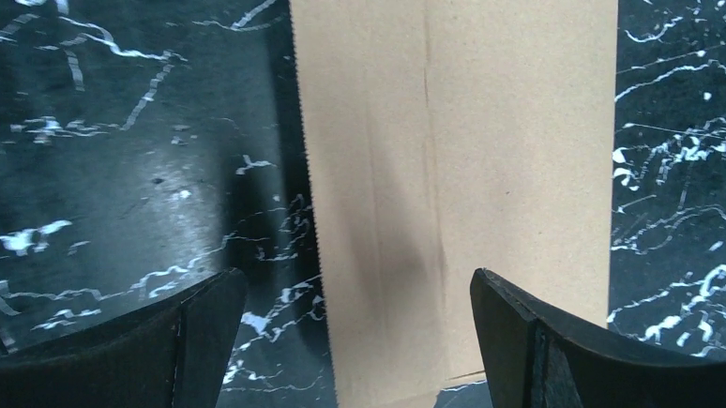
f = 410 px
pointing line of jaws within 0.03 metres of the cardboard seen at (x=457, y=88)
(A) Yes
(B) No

B

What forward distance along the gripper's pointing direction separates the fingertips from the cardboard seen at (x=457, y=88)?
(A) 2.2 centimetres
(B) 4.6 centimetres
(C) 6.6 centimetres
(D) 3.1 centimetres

C

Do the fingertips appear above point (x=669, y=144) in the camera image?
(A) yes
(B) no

B

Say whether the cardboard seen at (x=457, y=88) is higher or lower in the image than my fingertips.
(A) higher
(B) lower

A

